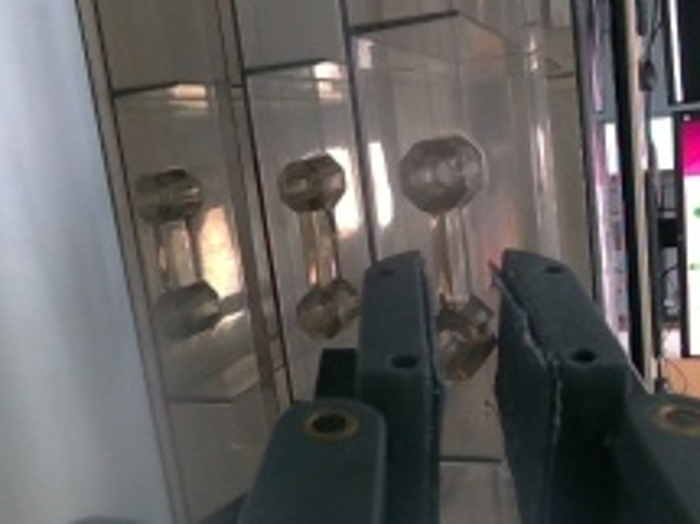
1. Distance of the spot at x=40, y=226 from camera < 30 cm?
Yes.
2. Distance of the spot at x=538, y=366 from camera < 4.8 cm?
No.
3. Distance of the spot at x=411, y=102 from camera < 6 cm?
No.
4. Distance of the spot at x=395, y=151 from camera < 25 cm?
Yes.
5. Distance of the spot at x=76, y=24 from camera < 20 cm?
Yes.
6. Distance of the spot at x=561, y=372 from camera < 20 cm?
Yes.
